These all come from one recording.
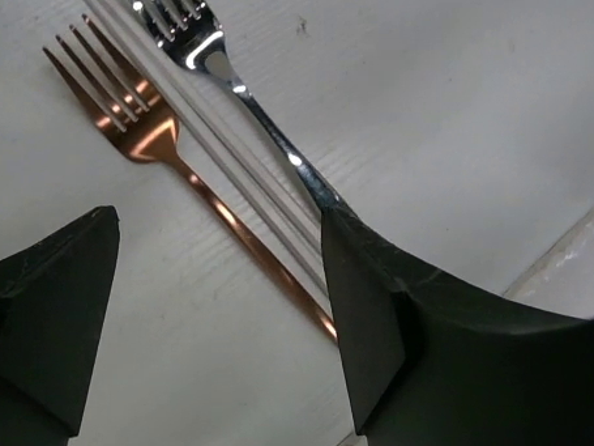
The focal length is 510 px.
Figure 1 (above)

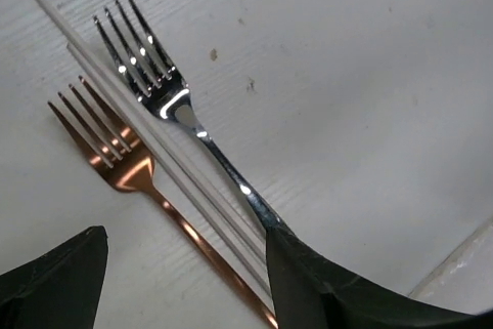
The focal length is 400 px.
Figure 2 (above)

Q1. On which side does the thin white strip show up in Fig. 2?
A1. left

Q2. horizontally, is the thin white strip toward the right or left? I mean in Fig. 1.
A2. left

